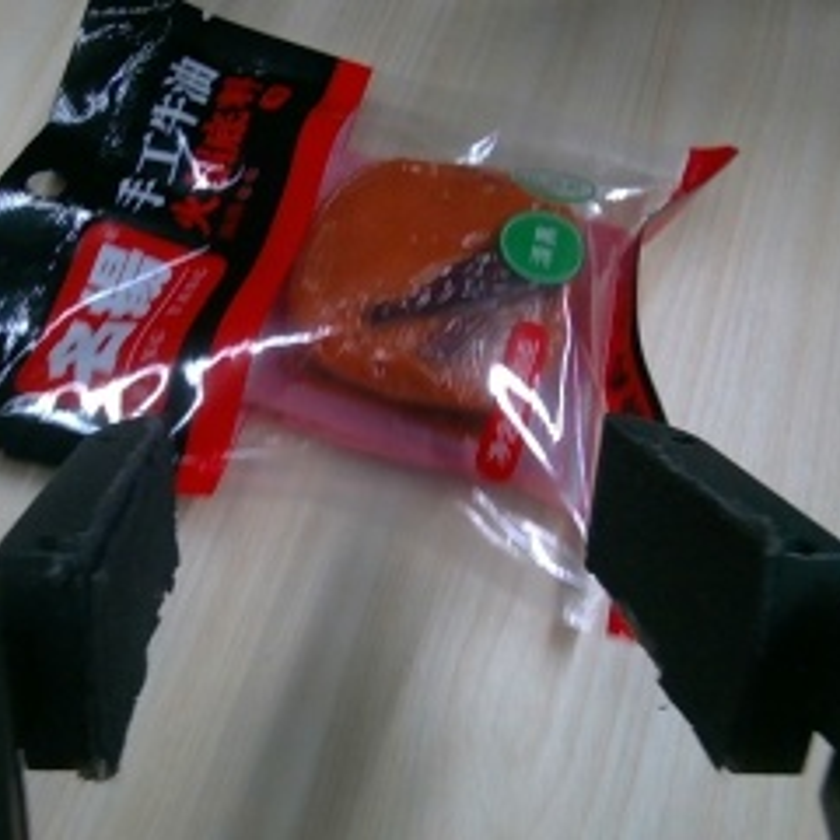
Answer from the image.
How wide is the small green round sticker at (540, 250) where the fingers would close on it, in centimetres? About 1.8 cm.
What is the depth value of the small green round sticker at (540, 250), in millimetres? Around 154 mm.
